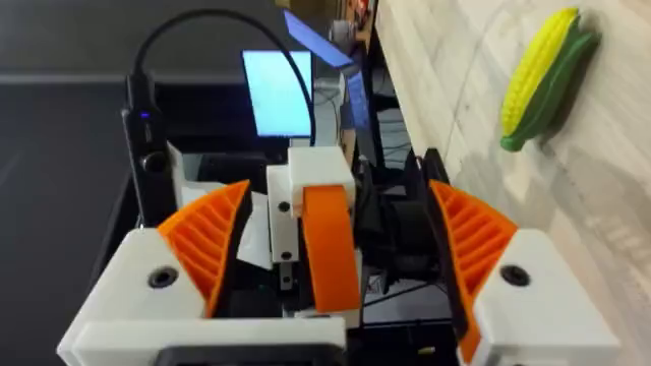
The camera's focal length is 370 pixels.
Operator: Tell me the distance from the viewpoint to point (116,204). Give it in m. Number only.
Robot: 2.610
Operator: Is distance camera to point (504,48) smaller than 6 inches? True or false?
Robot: false
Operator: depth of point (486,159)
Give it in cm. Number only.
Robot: 35.0
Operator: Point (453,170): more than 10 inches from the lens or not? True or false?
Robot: true
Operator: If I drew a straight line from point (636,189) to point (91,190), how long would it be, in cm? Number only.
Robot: 309.4
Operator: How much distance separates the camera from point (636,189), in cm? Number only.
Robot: 19.3
